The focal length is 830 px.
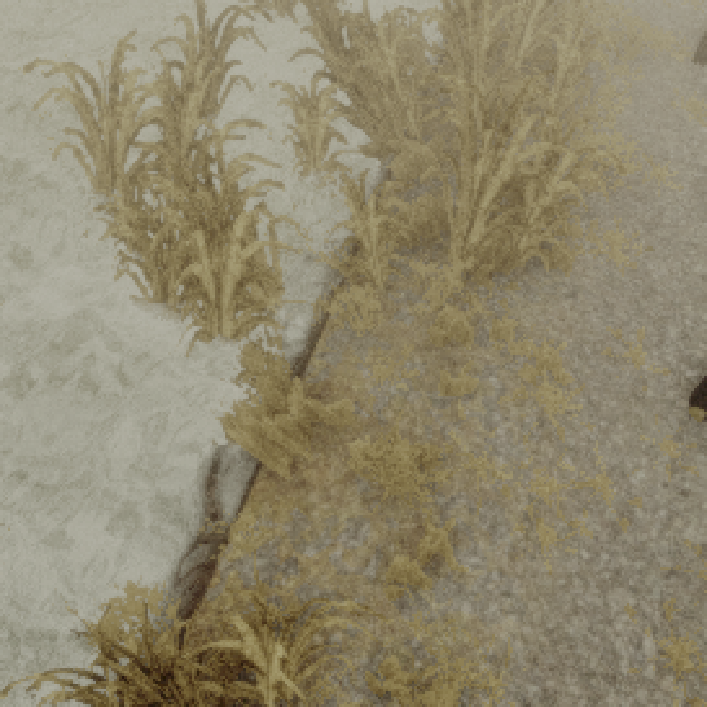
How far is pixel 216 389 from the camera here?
21.6ft

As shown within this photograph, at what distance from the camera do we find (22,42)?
857cm

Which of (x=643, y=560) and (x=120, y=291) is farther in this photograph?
(x=120, y=291)

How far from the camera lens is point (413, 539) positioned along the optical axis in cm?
561

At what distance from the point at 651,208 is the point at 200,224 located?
438 centimetres

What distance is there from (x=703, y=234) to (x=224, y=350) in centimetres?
448

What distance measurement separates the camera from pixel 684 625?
5505 mm

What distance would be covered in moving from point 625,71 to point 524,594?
5.98 metres

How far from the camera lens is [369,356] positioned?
6377 mm

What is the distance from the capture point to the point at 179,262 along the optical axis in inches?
246

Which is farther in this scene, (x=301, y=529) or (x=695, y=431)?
(x=695, y=431)

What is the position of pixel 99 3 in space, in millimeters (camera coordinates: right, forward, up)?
(-2886, 9137, 3975)

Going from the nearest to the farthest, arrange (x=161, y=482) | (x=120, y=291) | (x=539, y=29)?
(x=161, y=482) < (x=120, y=291) < (x=539, y=29)

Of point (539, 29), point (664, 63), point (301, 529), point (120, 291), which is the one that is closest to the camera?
point (301, 529)

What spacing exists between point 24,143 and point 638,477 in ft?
19.8

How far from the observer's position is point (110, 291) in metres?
7.00

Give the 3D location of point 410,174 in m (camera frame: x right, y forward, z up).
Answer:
(0.53, 7.52, 1.67)

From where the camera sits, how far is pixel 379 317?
634cm

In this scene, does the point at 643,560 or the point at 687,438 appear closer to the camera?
the point at 643,560

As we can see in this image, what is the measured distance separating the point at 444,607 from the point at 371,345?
75.0 inches

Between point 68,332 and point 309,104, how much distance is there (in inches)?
104

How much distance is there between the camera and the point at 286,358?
21.7 ft

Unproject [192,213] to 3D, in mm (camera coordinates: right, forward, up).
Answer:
(-1103, 5850, 1003)
